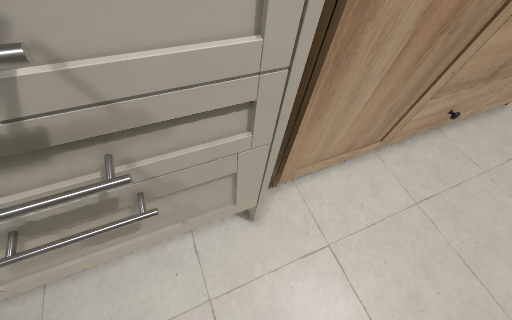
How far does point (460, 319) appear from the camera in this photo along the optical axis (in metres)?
0.65

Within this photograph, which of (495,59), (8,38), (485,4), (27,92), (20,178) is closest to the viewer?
(8,38)

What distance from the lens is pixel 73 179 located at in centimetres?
27.4

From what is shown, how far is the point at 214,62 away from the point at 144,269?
2.166ft

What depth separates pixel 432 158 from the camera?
967 millimetres

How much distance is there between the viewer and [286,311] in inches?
24.48

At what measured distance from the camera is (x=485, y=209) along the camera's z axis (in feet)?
2.80

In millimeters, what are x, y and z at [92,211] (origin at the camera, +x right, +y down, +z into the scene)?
(-244, 77, 334)

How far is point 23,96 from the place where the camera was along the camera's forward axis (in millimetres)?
173

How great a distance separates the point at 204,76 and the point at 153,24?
0.06 metres

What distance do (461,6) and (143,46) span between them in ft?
1.81

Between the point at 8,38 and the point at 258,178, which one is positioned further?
the point at 258,178

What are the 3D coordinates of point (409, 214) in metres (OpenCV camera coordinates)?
(0.559, 0.199, 0.814)

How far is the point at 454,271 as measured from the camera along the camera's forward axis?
2.360 feet

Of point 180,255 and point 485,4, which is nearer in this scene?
point 485,4

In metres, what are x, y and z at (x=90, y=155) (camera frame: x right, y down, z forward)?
(-0.190, -0.005, 0.256)

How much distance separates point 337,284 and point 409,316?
0.697 ft

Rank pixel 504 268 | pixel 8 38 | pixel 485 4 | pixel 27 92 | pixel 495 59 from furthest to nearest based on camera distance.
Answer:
pixel 504 268
pixel 495 59
pixel 485 4
pixel 27 92
pixel 8 38

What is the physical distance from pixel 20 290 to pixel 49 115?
0.51 metres

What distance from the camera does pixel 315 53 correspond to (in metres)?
0.39

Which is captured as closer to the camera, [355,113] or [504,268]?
[355,113]

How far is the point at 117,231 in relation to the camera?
1.426 feet

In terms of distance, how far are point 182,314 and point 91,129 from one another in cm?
58.4
